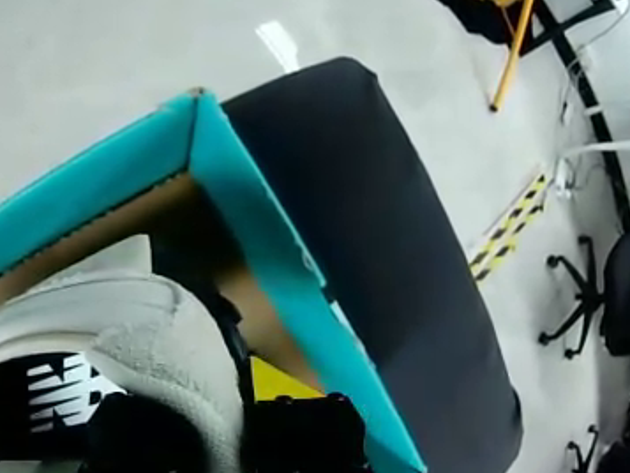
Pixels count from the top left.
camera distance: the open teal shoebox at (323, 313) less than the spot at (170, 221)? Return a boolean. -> True
